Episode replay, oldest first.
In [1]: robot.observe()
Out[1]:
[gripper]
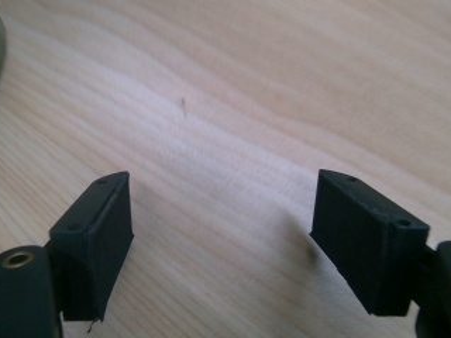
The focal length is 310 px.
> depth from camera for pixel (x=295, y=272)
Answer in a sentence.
It's roughly 10.6 cm from the lens.
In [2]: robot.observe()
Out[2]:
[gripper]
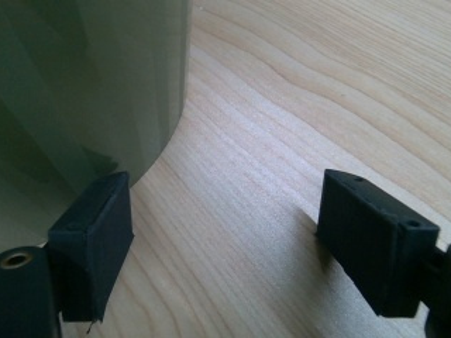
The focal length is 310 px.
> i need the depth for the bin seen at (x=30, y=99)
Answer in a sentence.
That's 5.8 cm.
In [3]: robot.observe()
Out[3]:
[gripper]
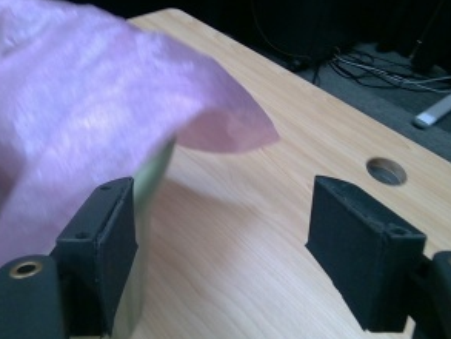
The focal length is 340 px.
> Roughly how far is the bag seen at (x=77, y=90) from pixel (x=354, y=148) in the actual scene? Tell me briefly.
Estimated: 39.0 cm.
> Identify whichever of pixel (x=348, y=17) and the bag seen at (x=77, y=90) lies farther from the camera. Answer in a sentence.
The more distant is pixel (x=348, y=17).
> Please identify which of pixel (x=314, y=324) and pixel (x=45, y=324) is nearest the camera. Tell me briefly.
Pixel (x=45, y=324), I think.
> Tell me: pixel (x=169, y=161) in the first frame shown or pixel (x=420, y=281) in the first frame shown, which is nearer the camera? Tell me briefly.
Should be pixel (x=420, y=281) in the first frame shown.
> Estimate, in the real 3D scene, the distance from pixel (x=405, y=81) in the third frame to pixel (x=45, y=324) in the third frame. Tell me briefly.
219.6 cm or so.
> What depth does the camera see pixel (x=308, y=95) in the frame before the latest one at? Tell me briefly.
14.0 cm or so.
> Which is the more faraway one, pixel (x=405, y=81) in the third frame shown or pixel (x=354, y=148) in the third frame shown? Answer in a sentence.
It would be pixel (x=405, y=81) in the third frame shown.
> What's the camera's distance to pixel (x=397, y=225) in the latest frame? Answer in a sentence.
I'd estimate 7.2 cm.
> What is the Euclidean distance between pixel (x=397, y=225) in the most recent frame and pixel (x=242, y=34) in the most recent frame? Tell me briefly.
Estimated: 185.5 cm.
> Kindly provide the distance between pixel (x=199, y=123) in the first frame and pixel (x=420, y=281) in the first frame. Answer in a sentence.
The distance is about 9.2 cm.
